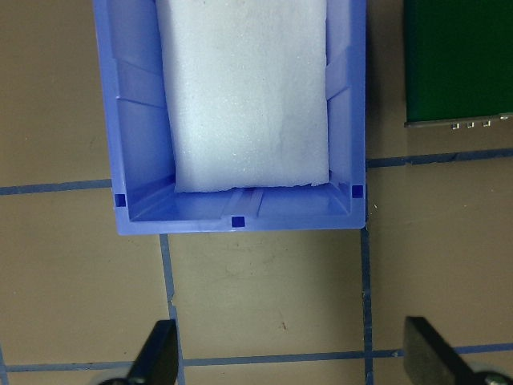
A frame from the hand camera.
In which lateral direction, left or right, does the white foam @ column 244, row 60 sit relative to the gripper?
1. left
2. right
1
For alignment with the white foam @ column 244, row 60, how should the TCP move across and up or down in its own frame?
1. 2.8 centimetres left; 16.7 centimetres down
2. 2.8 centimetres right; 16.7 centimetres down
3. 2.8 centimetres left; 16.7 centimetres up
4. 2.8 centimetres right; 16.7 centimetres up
3
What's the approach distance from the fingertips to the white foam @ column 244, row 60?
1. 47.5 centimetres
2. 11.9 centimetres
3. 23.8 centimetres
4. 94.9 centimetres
3
